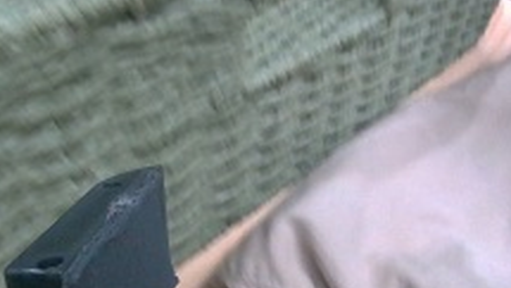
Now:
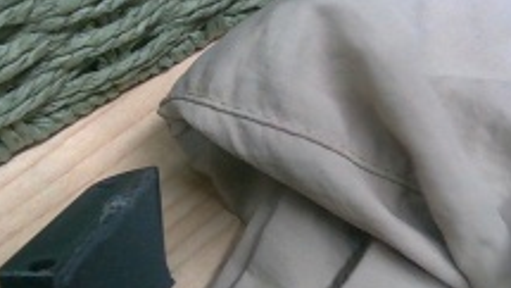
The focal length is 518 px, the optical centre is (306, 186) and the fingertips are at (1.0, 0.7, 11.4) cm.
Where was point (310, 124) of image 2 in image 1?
out of view
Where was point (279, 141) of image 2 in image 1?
out of view
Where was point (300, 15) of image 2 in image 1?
[285, 225]
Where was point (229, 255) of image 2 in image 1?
out of view
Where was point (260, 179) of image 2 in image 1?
out of view
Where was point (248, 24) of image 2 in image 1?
[258, 234]
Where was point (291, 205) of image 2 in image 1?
out of view
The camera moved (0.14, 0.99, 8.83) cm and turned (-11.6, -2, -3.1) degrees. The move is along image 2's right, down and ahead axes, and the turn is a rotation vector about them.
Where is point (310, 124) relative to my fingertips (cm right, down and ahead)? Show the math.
In image 1: out of view, so can't triangulate
Depth by eye ≈ 9.7 cm
Right of the camera = (x - centre x) * depth / focal length = (310 - 306) * 9.7 / 518 = 0.1 cm
Down from the camera = (y - centre y) * depth / focal length = (124 - 186) * 9.7 / 518 = -1.2 cm
Offset = (right, down, depth) - fingertips = (0.1, -1.2, 9.7) - (1.0, 0.7, 11.4) = (-0.9, -1.9, -1.7) cm
Between the fingers? no
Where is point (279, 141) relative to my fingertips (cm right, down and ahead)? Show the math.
In image 1: out of view, so can't triangulate
Depth by eye ≈ 9.6 cm
Right of the camera = (x - centre x) * depth / focal length = (279 - 306) * 9.6 / 518 = -0.5 cm
Down from the camera = (y - centre y) * depth / focal length = (141 - 186) * 9.6 / 518 = -0.8 cm
Offset = (right, down, depth) - fingertips = (-0.5, -0.8, 9.6) - (1.0, 0.7, 11.4) = (-1.5, -1.5, -1.8) cm
Between the fingers? no
